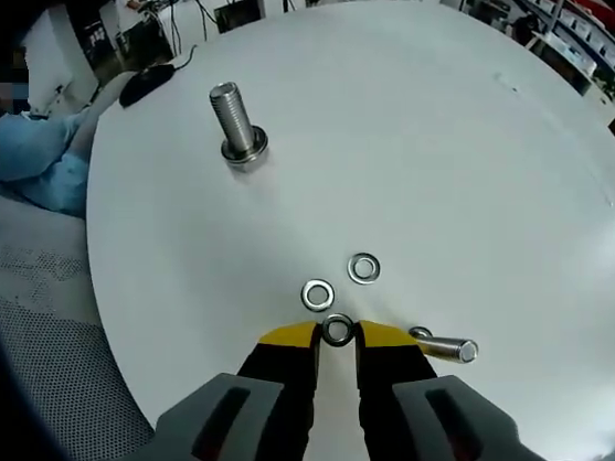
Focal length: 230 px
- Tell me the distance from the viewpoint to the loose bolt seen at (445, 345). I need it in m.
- Its depth is about 0.068 m.
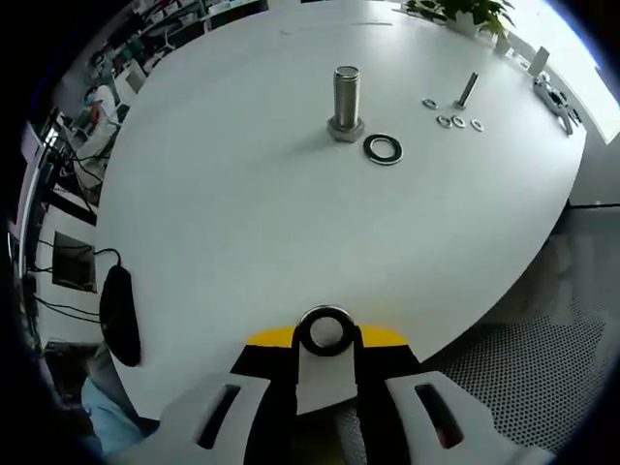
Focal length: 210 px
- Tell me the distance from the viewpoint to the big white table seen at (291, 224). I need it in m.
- Its depth is about 0.147 m.
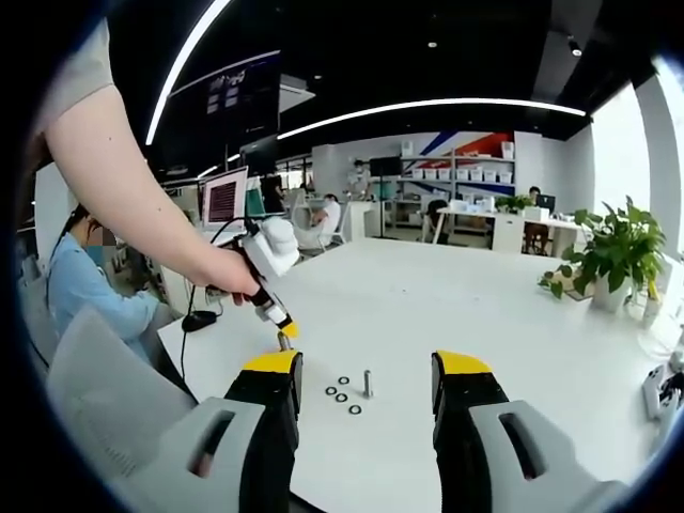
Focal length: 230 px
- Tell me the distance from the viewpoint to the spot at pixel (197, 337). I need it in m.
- Its depth is about 0.414 m.
